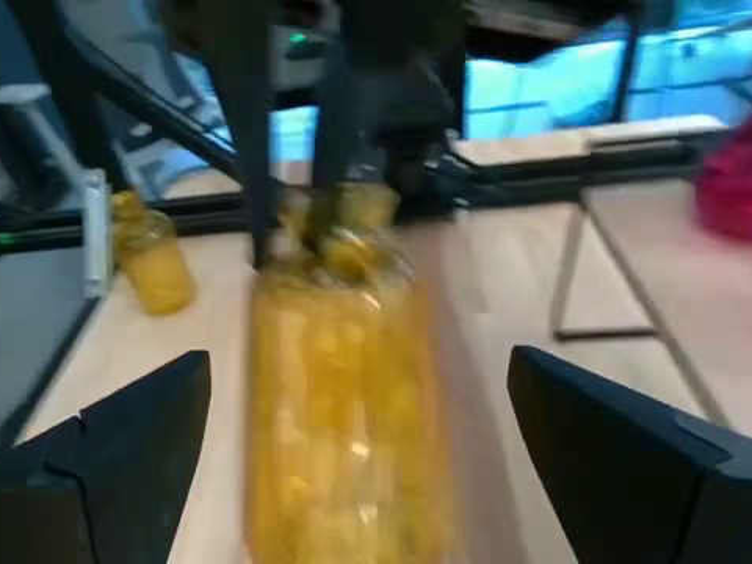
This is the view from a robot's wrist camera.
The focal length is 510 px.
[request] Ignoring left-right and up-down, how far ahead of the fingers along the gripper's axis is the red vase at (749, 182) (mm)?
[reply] 166
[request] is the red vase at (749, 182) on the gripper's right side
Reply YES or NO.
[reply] YES
